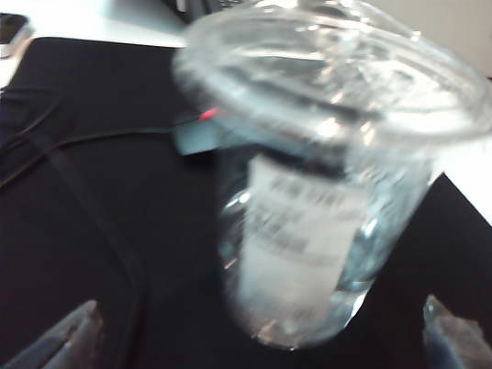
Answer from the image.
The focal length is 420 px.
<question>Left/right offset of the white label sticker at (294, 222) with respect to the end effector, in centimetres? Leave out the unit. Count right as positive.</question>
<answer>+0.7</answer>
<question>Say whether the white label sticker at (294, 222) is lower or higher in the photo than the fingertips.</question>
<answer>higher</answer>
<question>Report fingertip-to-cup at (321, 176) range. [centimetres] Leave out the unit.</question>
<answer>3.6</answer>
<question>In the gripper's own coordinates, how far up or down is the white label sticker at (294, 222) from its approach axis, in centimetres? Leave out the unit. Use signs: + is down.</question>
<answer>-0.4</answer>
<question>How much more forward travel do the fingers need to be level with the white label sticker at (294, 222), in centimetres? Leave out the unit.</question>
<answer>2.9</answer>
